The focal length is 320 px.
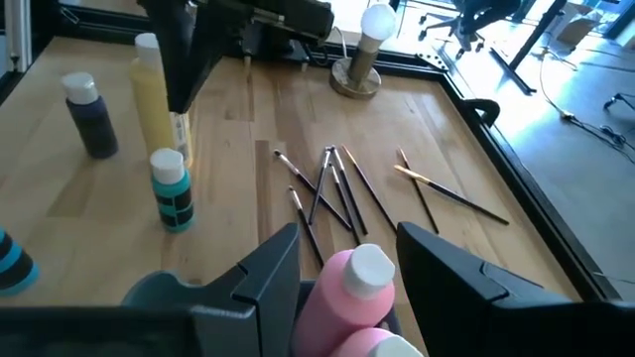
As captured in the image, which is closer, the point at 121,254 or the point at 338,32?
the point at 121,254

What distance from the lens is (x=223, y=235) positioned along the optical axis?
358 millimetres

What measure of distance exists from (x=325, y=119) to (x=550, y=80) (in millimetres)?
3352

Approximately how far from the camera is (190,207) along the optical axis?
1.103 ft

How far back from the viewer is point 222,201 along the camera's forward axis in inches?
15.19

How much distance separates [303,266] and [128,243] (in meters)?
0.182

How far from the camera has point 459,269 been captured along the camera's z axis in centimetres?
7.1

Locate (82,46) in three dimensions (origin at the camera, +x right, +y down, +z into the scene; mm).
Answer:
(-393, -215, 518)

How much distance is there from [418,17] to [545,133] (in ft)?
5.538

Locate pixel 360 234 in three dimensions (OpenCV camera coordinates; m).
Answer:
(0.045, 0.070, 0.400)

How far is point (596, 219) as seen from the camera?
185.9cm

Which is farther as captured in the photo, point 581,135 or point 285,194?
point 581,135

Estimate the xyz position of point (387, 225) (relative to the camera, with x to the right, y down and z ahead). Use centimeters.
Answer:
(8.2, 6.1, 41.8)

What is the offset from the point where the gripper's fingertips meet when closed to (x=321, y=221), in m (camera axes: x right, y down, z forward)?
(-0.013, 0.035, 0.291)

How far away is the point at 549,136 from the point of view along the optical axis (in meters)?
2.365

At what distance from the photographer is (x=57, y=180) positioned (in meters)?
0.354

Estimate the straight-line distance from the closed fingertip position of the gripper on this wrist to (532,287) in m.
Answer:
0.055

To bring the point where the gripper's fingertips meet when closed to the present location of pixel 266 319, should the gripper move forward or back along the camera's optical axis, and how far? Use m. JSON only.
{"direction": "back", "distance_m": 0.047}

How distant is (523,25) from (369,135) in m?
4.018

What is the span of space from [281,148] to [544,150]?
2372 millimetres

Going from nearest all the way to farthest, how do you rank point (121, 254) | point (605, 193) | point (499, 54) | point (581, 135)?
point (121, 254), point (605, 193), point (581, 135), point (499, 54)

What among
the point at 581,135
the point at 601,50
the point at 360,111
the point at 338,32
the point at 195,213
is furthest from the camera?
the point at 601,50

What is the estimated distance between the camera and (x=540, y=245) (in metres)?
0.455

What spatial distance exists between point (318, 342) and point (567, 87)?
3.697 m

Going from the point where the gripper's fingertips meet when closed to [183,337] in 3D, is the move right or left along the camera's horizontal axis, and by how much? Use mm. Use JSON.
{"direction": "left", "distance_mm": 26}

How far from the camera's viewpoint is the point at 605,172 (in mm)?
2213

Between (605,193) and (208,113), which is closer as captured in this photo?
(208,113)
